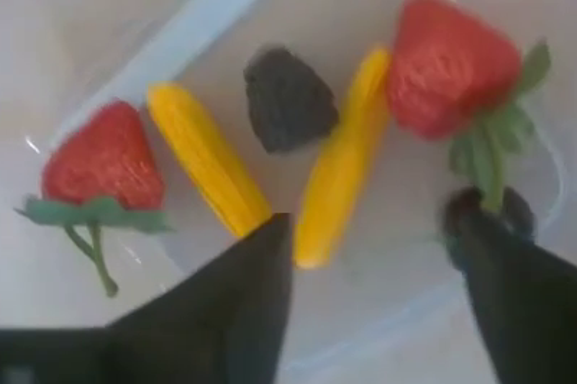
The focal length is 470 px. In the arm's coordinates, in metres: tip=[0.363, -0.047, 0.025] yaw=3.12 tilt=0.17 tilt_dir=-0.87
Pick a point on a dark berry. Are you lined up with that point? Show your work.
Dark berry: at (287, 97)
Where the gripper would land: (383, 206)
Offset right in the image: about -0.025 m
Offset up in the image: about 0.034 m
Image right, in the arm's axes = (cos(yaw), sin(yaw)) = (cos(3.12), sin(3.12)) = (-1.000, 0.022)
Image up, in the arm's axes = (-sin(yaw), cos(yaw)) = (-0.022, -1.000)
Move = offset right * image right + offset up * image up = -0.025 * (-1.000, 0.022) + 0.034 * (-0.022, -1.000) = (0.024, -0.035) m
Target = tip + move = (0.363, -0.047) + (0.024, -0.035) = (0.387, -0.082) m
Distance to move = sqrt(0.024^2 + (-0.035)^2) = 0.042 m
Lined up (within 0.02 m)? 0.042 >= 0.02, so no
